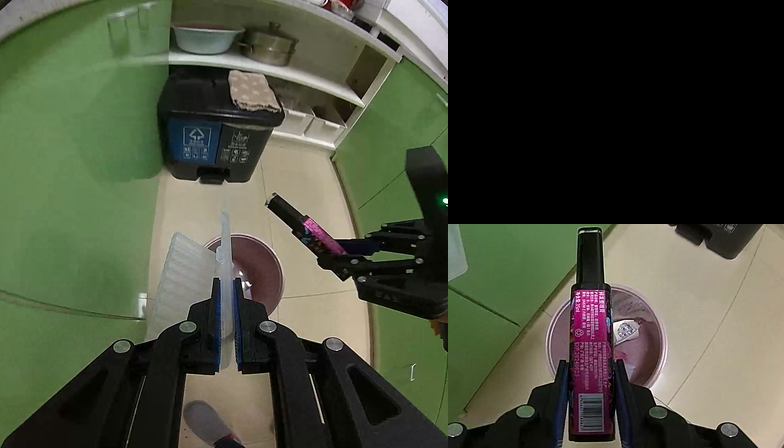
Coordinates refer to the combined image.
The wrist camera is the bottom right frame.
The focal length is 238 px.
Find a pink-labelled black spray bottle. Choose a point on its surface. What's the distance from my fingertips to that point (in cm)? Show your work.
Where the fingertips would meet: pixel (590, 374), depth ≈ 12.9 cm
Pink-labelled black spray bottle: pixel (591, 329), depth ≈ 11.7 cm
Ahead = object depth − fingertip depth = 11.7 − 12.9 = -1.2 cm
Right of the fingertips ≈ 0.0 cm
Down from the fingertips ≈ -2.6 cm
Total distance = √(ahead² + right² + down²) = √((-1.2)² + 0.0² + (-2.6)²) = 2.9 cm
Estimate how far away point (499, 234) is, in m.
0.38
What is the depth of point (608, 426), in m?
0.10
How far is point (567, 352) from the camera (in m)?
0.48
